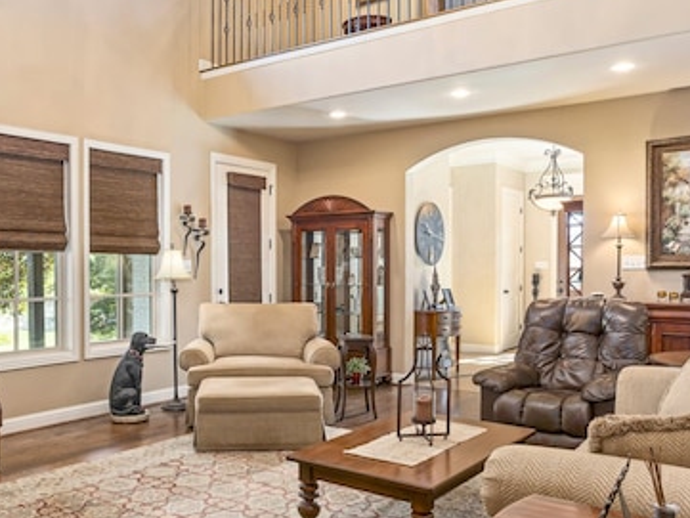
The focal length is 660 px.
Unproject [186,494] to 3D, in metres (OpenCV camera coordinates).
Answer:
(-0.85, 1.24, 3.42)

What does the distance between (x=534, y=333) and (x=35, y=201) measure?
148 inches

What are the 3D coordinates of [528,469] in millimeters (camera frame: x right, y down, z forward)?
(523, 609, 1966)

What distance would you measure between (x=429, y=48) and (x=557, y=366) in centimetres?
241

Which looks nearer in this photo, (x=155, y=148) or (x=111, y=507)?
(x=111, y=507)

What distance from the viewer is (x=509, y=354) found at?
362 inches

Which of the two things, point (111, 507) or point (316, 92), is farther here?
point (316, 92)

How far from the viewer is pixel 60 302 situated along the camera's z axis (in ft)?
16.6

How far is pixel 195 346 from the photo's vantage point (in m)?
4.81

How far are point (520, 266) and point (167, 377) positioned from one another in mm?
6242

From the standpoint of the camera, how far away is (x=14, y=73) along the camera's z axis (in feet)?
15.2

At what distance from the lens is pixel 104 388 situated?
5266 millimetres

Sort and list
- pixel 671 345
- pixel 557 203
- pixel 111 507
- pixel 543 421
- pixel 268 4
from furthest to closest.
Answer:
pixel 557 203, pixel 268 4, pixel 671 345, pixel 543 421, pixel 111 507

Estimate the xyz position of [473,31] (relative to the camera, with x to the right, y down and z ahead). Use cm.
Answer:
(88, -159, 471)

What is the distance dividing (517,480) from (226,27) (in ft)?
18.2

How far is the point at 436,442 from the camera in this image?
312cm

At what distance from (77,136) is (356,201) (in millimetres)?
2813

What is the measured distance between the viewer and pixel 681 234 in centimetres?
548

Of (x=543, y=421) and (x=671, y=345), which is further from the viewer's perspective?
(x=671, y=345)

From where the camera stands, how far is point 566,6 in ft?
14.3

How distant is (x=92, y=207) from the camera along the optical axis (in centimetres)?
517

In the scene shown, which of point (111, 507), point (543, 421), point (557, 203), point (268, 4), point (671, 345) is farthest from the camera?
point (557, 203)

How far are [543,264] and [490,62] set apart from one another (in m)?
6.36
